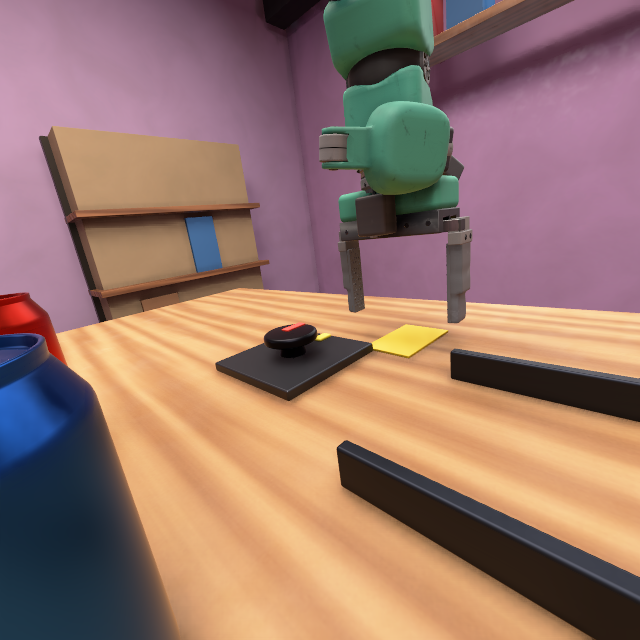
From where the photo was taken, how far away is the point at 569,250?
171.9 cm

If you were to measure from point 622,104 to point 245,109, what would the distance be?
2.215 meters

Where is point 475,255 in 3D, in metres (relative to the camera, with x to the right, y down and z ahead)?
(0.998, -0.414, 2.053)

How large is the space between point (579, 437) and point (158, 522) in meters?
0.232

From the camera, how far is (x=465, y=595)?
0.114m

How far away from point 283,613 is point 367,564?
0.117 feet

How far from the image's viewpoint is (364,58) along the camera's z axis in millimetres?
267

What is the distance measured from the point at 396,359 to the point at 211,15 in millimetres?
2868

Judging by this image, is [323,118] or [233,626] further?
[323,118]

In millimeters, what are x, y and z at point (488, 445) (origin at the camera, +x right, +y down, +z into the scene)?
(97, 72, 184)

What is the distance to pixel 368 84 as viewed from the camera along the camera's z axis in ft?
0.890

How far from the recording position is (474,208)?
1980mm

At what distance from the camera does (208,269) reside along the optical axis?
199.7cm

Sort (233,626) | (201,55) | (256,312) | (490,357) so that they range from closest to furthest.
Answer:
(233,626)
(490,357)
(256,312)
(201,55)

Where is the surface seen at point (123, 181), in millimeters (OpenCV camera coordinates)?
(-1009, -711, 1643)

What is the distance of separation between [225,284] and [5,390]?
2145 mm

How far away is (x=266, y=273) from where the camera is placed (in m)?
2.665

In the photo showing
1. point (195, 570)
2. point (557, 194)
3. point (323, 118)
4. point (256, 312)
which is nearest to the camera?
point (195, 570)

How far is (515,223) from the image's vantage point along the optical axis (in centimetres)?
185.4

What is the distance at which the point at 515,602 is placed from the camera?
11.0 cm

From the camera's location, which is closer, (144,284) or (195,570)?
(195,570)

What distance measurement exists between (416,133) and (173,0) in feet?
8.833

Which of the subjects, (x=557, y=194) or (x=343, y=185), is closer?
(x=557, y=194)
